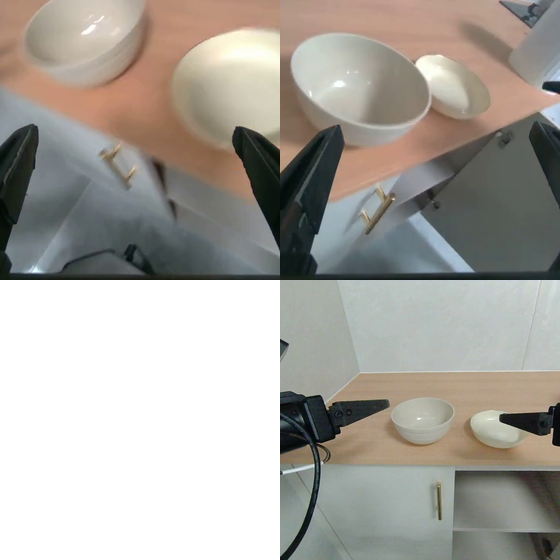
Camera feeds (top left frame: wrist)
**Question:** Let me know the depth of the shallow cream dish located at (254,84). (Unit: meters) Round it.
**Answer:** Approximately 0.27 meters

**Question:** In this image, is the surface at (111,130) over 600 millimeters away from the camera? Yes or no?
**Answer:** No

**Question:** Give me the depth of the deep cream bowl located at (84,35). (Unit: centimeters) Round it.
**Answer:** Approximately 38 centimeters

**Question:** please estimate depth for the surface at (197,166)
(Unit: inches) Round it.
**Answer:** Approximately 10 inches

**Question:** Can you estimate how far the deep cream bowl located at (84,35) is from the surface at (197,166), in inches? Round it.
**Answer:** Approximately 10 inches

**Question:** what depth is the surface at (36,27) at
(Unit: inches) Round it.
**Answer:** Approximately 13 inches

